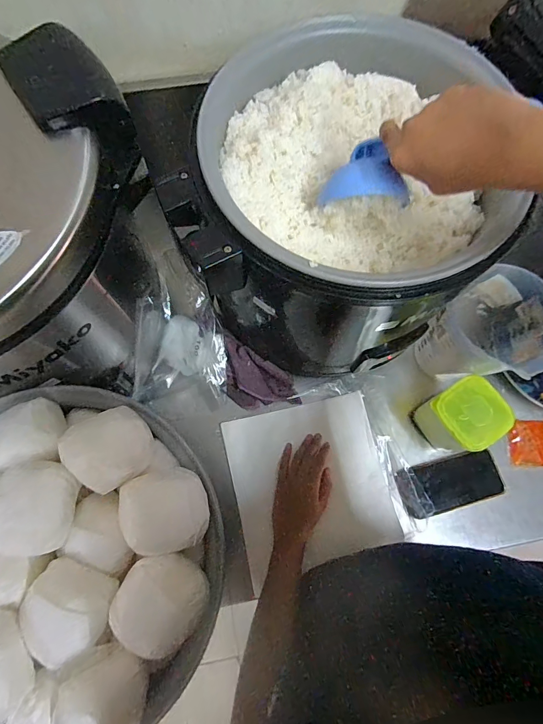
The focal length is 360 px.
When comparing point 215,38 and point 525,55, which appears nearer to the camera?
point 525,55

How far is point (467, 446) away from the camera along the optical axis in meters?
0.530

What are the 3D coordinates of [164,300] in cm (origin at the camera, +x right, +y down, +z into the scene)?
(-15.4, -8.6, 52.2)

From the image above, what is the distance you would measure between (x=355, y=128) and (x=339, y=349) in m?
0.308

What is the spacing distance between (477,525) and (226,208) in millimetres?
590

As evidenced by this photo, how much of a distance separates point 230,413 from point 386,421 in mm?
262

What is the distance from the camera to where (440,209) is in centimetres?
43.9

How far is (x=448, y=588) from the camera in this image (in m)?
0.319

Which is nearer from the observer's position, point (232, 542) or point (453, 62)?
point (453, 62)

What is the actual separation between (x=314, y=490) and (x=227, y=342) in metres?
0.274

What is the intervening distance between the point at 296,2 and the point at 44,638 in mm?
765

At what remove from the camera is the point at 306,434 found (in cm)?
60.8

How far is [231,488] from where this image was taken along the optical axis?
0.579 meters

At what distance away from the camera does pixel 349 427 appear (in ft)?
2.004

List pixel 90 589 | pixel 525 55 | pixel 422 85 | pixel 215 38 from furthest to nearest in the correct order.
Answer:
1. pixel 215 38
2. pixel 422 85
3. pixel 525 55
4. pixel 90 589

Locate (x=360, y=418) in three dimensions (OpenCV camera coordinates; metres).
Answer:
(0.148, 0.096, 0.614)

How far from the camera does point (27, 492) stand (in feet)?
1.053

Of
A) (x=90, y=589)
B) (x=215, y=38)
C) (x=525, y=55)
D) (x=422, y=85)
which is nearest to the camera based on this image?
(x=90, y=589)

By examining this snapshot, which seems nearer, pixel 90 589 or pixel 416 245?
pixel 90 589

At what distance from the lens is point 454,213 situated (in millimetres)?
436

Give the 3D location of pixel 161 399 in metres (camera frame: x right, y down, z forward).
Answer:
(-0.184, 0.063, 0.597)

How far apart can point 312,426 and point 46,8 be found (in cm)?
65.7

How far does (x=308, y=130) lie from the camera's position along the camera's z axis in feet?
1.411
